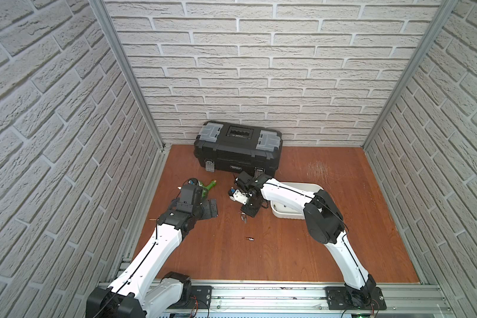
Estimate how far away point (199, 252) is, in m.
0.859
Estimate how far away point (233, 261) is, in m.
0.831
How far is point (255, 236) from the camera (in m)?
0.900
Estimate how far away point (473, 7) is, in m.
0.658
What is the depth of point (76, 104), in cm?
65.6
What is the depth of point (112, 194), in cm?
83.6
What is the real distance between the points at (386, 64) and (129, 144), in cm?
116.4
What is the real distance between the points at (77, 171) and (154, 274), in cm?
43.9
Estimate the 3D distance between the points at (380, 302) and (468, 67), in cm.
82.0
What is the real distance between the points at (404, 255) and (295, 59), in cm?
90.5
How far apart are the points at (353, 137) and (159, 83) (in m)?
1.051
